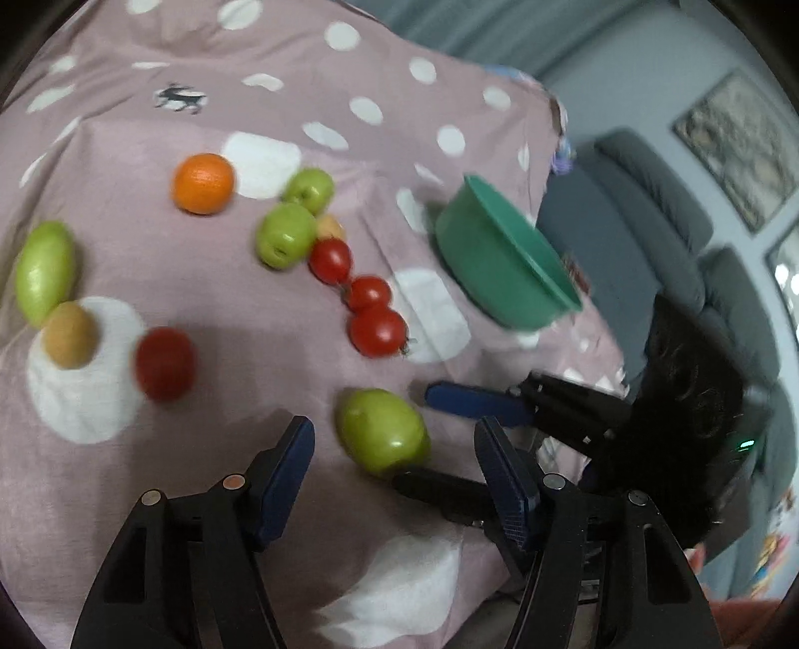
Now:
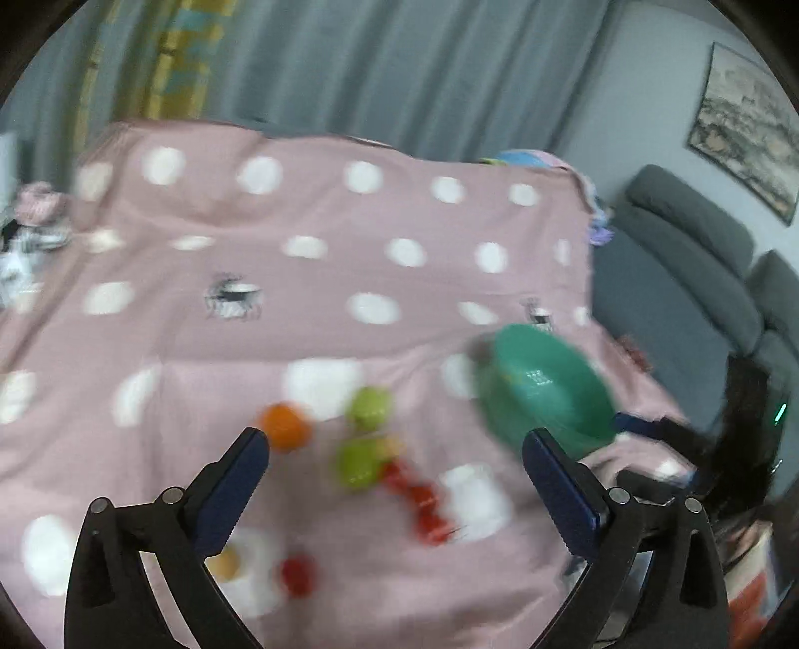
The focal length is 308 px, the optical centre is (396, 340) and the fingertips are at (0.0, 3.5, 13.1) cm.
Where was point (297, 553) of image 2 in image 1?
[188, 336]
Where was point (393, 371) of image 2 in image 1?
[340, 172]
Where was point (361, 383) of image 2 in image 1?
[303, 168]
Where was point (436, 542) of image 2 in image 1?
[383, 348]
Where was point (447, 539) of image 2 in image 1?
[396, 348]
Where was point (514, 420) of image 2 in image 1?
[470, 253]
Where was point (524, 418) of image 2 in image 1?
[482, 252]
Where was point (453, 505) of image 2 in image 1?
[404, 310]
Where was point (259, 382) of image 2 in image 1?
[188, 146]
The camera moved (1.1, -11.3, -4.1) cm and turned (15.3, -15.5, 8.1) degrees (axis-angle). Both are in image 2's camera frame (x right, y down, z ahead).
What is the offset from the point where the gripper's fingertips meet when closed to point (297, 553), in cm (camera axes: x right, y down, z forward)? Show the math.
Match in image 1: (188, 336)
Lens distortion: too large to triangulate
Estimated depth: about 17.9 cm
Right of the camera: about -7.3 cm
Down from the camera: about 15.7 cm
From the fingertips = (right, down, depth) - fingertips = (-7.3, 15.7, 17.9) - (0.0, 3.5, 13.1) = (-7.3, 12.2, 4.8) cm
Between the fingers? no
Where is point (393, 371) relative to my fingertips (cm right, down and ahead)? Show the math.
Match in image 1: (340, 172)
Lens distortion: too large to triangulate
Estimated depth: about 32.9 cm
Right of the camera = (x - centre x) * depth / focal length = (393 - 396) * 32.9 / 308 = -0.3 cm
Down from the camera = (y - centre y) * depth / focal length = (371 - 340) * 32.9 / 308 = 3.3 cm
From the fingertips = (right, down, depth) - fingertips = (-0.3, 3.3, 32.9) - (0.0, 3.5, 13.1) = (-0.3, -0.2, 19.8) cm
Between the fingers? no
